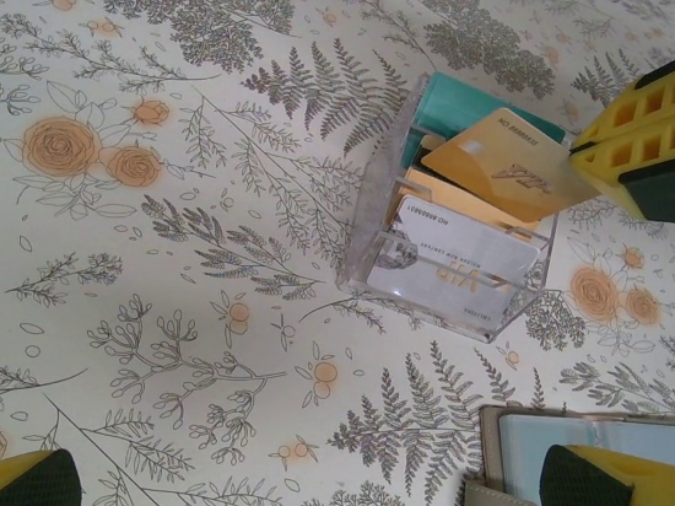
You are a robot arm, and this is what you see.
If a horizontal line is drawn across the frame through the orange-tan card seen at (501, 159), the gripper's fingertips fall below it.
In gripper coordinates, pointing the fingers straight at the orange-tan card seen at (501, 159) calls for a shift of 4 inches to the right and 1 inch up.
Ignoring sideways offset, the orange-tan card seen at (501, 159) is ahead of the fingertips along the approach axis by 7 inches.
